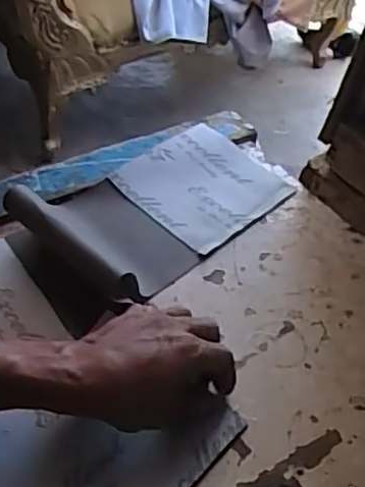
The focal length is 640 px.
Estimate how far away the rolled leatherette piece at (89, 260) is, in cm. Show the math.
Edges: (15, 185), (108, 318)
Physical size ~ 14.9 cm
Size in pixels = sqrt((108 - 15)**2 + (318 - 185)**2) = 162 px
Depth = focal length * physical size / size in pixels = 640 * 14.9 / 162 = 58.9 cm
